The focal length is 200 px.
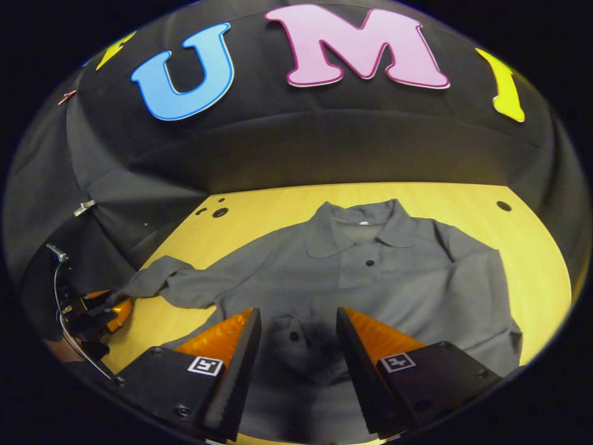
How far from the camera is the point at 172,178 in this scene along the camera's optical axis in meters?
0.558

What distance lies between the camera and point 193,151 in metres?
0.481

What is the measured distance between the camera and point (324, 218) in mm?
414

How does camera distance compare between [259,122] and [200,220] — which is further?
[200,220]

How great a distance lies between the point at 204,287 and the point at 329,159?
0.442 m

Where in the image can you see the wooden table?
[537,265]

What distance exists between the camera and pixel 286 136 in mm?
438

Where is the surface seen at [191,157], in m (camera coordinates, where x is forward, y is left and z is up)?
(0.499, 0.311, 0.222)

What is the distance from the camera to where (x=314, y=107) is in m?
0.364

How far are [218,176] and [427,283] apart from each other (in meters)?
0.615

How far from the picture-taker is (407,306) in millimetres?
222

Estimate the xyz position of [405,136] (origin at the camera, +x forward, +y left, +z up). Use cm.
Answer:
(38.3, -26.3, 23.5)

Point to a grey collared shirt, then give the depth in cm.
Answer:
(364, 278), 28.9 cm

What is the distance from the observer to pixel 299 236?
1.306 feet

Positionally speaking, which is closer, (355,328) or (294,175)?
(355,328)

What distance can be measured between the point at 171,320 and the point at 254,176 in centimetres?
47.5

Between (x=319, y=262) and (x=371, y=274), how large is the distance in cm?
9.3

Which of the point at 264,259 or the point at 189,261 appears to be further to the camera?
the point at 189,261

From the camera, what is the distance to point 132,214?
46.9 centimetres
